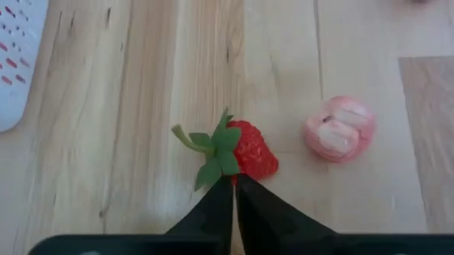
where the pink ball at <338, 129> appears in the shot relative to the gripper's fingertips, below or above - above
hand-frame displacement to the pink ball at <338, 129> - right: 0.048 m, up: 0.022 m and forward: 0.011 m
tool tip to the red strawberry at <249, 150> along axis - 0.015 m
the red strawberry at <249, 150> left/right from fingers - right: 0.009 m
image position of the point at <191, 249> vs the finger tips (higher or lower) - lower
